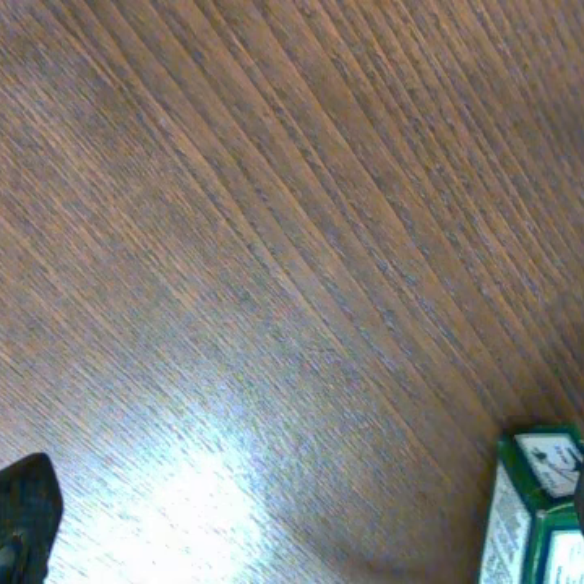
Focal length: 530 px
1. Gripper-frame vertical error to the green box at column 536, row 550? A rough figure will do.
Down: 0.04m
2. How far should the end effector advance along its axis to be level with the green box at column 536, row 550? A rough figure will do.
About 0.02m
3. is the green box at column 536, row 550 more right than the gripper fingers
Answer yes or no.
Yes
